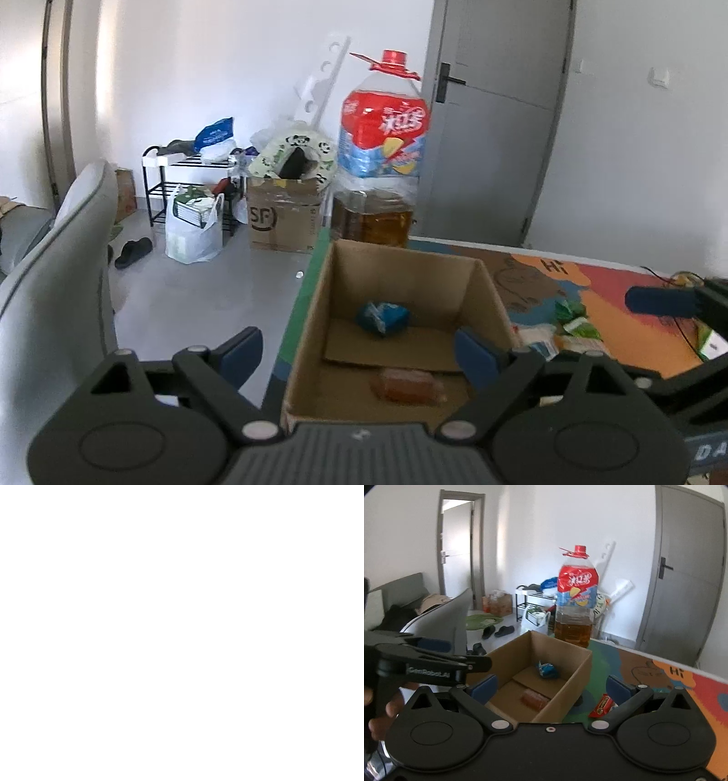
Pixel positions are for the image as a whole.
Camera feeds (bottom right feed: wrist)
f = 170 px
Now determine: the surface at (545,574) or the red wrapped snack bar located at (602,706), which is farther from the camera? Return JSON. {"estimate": "surface at (545,574)"}
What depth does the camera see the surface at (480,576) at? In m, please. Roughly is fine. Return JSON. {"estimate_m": 2.5}
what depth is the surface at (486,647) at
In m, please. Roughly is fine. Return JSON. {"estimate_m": 1.8}
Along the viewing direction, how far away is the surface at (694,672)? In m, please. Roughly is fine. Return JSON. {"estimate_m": 0.4}
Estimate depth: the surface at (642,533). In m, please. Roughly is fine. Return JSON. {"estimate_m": 1.3}
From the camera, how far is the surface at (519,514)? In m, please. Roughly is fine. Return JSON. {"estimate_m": 1.9}
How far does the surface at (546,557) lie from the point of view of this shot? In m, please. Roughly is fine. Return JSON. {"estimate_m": 2.0}
